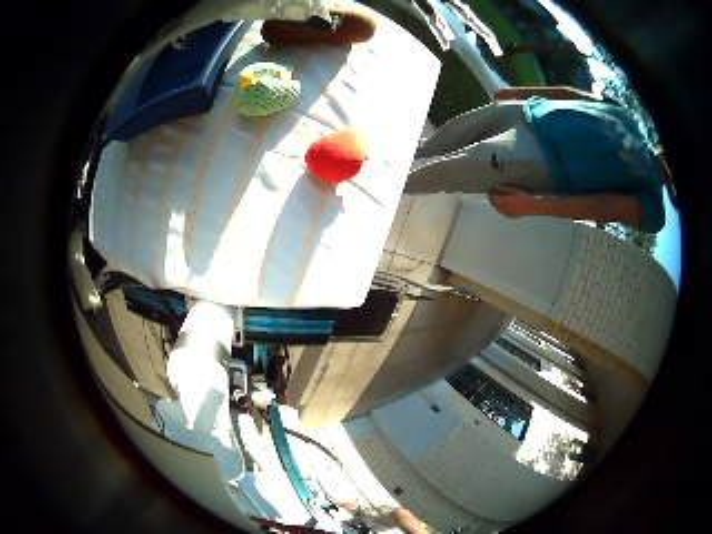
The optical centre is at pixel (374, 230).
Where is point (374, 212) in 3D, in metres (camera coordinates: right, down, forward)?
(0.006, -0.062, 0.323)

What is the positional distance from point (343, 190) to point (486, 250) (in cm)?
153.1

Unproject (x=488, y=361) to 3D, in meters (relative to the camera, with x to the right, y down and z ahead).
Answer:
(4.041, 4.044, 4.220)

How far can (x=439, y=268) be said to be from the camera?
176.0cm

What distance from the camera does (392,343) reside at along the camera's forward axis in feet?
5.561

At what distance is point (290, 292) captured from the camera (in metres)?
0.271

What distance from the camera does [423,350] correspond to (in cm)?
216.0

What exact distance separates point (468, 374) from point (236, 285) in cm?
658.3

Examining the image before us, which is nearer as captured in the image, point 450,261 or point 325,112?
point 325,112

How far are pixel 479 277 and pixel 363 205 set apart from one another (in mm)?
1485

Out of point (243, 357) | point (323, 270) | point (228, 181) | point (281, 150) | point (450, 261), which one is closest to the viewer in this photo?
point (228, 181)

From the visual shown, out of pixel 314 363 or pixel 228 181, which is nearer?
pixel 228 181

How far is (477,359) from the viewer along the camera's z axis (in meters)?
4.436

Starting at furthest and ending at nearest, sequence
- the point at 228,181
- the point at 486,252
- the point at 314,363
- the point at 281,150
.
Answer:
the point at 486,252 → the point at 314,363 → the point at 281,150 → the point at 228,181

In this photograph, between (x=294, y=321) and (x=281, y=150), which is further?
(x=294, y=321)

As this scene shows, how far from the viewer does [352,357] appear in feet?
4.692

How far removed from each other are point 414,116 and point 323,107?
0.212 meters

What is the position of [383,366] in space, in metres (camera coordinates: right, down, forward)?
(0.147, 1.466, 1.746)

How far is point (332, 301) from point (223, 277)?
0.203 meters

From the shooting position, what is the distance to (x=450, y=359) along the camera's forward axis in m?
2.982

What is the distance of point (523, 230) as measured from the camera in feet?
3.524

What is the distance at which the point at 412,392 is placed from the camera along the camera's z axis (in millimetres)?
2603

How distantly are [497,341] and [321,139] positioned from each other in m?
7.767
